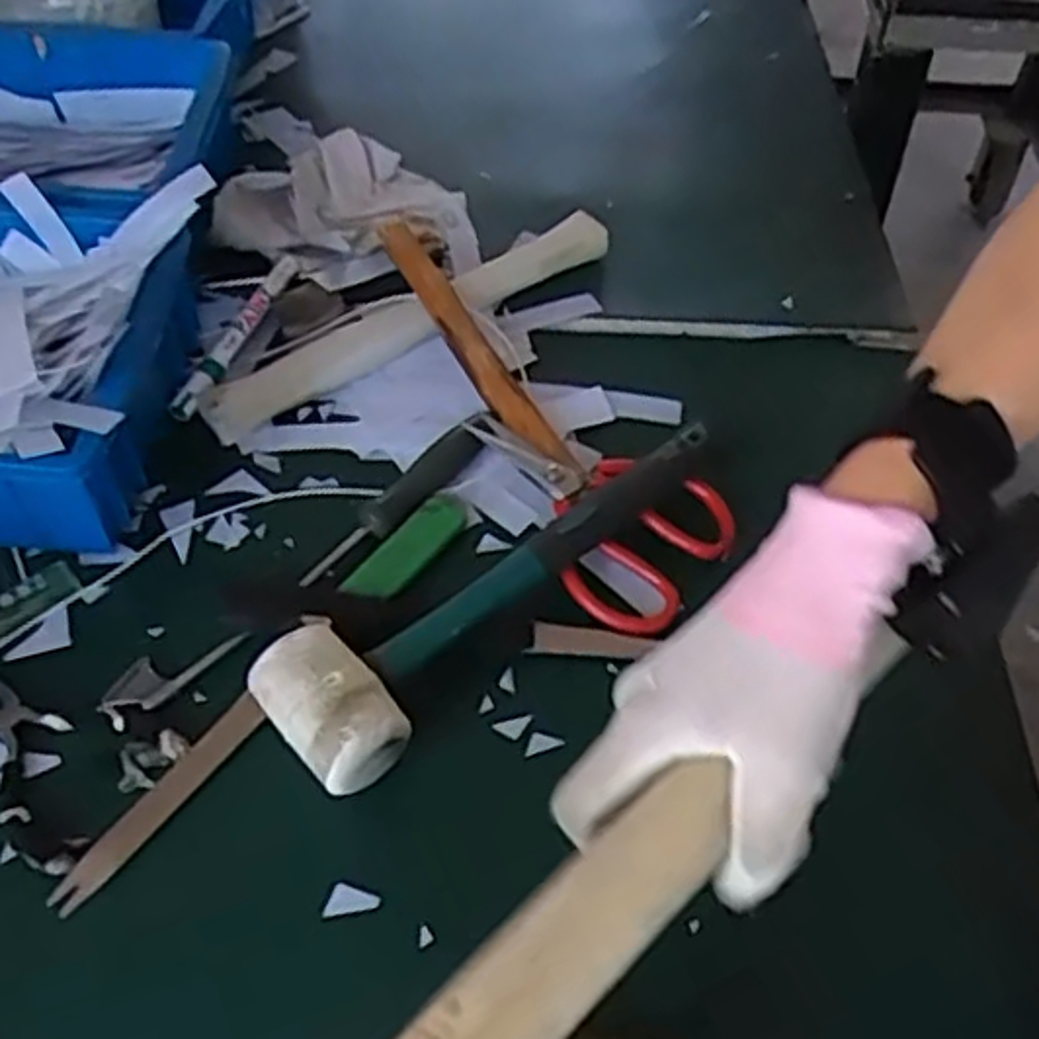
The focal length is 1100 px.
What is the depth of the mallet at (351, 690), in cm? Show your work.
Edge pixels: (324, 790), (701, 422)
Real size ≈ 26.9 cm
Apparent size = sqrt((701 - 324)^2 + (790 - 422)^2) = 527 px
Distance from the camera = focal length * real size / apparent size = 1100 * 26.9 / 527 = 56.1 cm
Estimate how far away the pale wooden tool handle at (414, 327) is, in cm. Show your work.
Edge pixels: (208, 426), (604, 225)
Real size ≈ 28.5 cm
Apparent size = sqrt((604 - 208)^2 + (426 - 225)^2) = 444 px
Distance from the camera = focal length * real size / apparent size = 1100 * 28.5 / 444 = 70.6 cm
